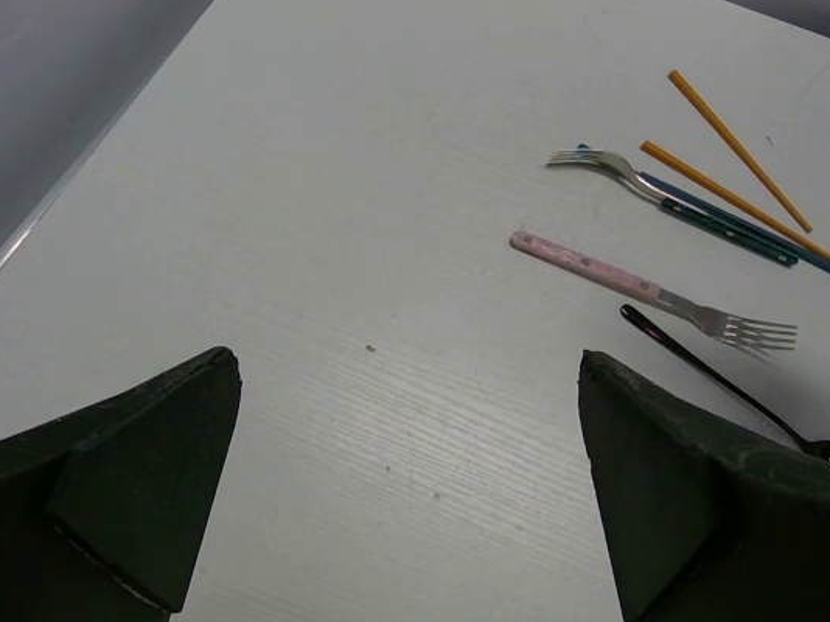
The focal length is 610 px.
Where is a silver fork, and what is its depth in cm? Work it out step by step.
Pixel: (753, 335)
Endpoints: (524, 252), (792, 346)
Apparent size = √((792 − 524)² + (346 − 252)²) = 284 px
Physical size ≈ 21.4 cm
Depth = focal length × physical size ÷ apparent size = 610 × 21.4 ÷ 284 = 46.0 cm
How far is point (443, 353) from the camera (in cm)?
41.8
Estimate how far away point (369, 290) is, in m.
0.43
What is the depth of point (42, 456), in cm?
8.1
